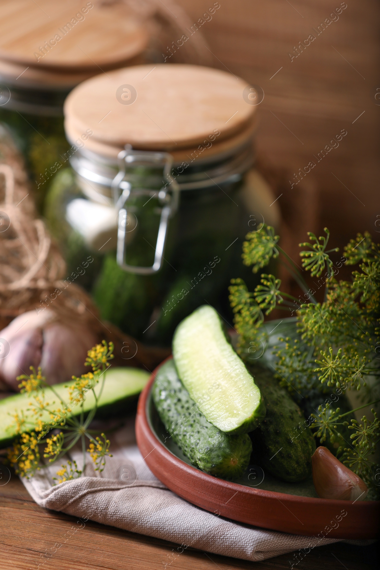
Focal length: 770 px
Question: What's the depth of the cucumber slice at pixel 216,373 in this frame? Tell me briefly.
Answer: Roughly 0.380 m from the viewpoint.

Question: In the real world, how wide is the cucumber slice at pixel 216,373? Tell me briefly.
Answer: About 0.030 m, judging by the image.

Question: camera to the whole cucumber at pixel 197,429 distance pls
Tell me briefly.
Answer: 0.380 m or so.

Question: How far into the scene is the dill sprig at pixel 60,421, counting from the camera? Tell me briefly.
Answer: 0.396 m, roughly.

